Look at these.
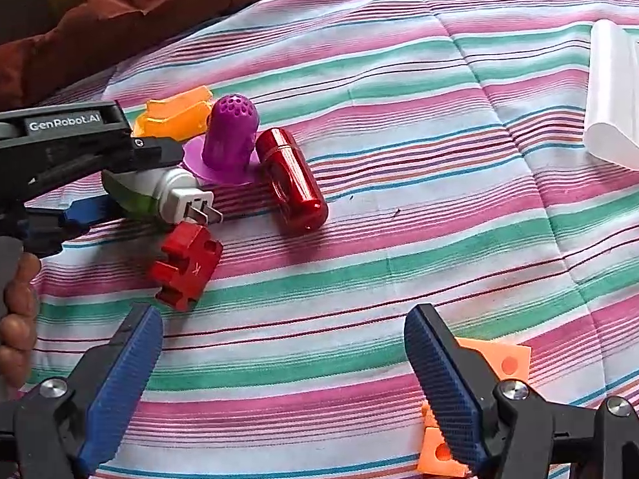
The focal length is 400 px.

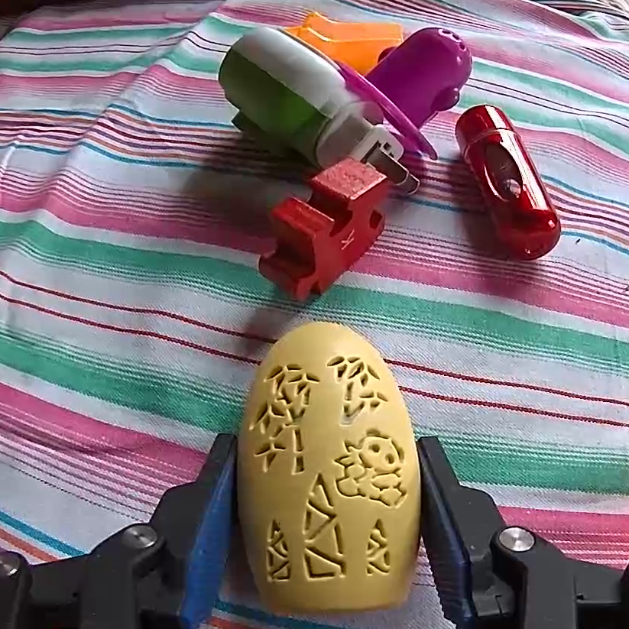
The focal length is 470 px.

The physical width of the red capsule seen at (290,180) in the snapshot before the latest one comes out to 1.0 inches.
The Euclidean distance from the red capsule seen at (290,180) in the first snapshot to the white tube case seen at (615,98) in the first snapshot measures 9.0 inches.
